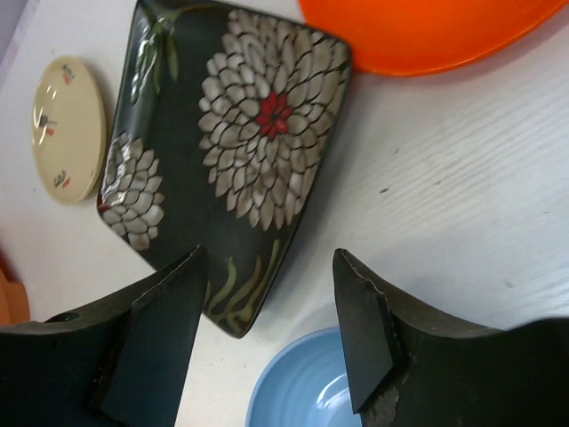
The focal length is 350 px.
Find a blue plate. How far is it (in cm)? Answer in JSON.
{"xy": [300, 390], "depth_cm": 22.0}
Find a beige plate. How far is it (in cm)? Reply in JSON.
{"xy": [68, 126], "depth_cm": 37.7}
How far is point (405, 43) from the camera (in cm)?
17.0
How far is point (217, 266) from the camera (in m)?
0.248
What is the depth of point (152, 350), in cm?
9.0
